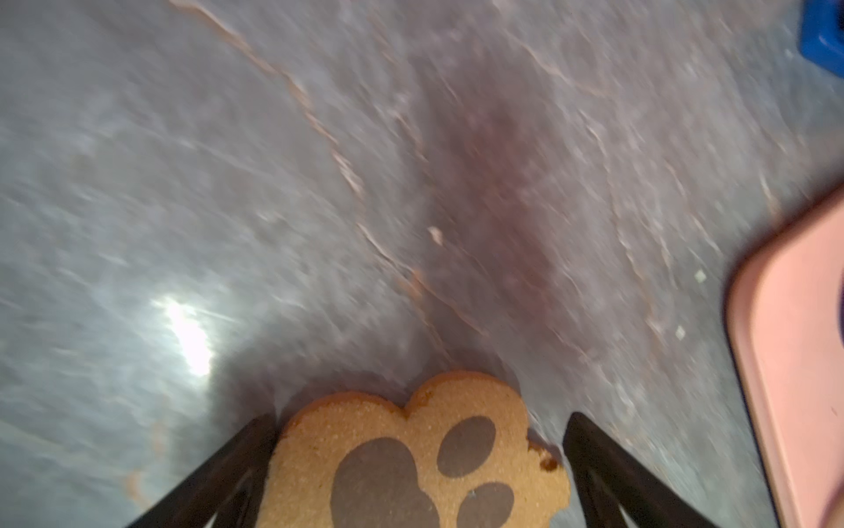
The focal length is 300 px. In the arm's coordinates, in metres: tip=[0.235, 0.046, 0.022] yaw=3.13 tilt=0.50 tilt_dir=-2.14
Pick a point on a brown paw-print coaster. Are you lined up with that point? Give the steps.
Brown paw-print coaster: pixel (411, 456)
Where the gripper would land: (407, 415)
Error right in the image ≈ 0.001 m
Error up in the image ≈ -0.014 m
Image right, in the arm's axes = (cos(yaw), sin(yaw)) = (cos(3.13), sin(3.13)) = (-1.000, 0.012)
Image up, in the arm's axes = (-sin(yaw), cos(yaw)) = (-0.012, -1.000)
Move = error right × image right + error up × image up = 0.001 × (-1.000, 0.012) + (-0.014) × (-0.012, -1.000) = (-0.001, 0.014) m
Target = tip + move = (0.235, 0.046) + (-0.001, 0.014) = (0.234, 0.060) m
Distance to move = √((-0.001)² + 0.014²) = 0.014 m
Lined up (within 0.02 m)? 0.014 < 0.02, so yes
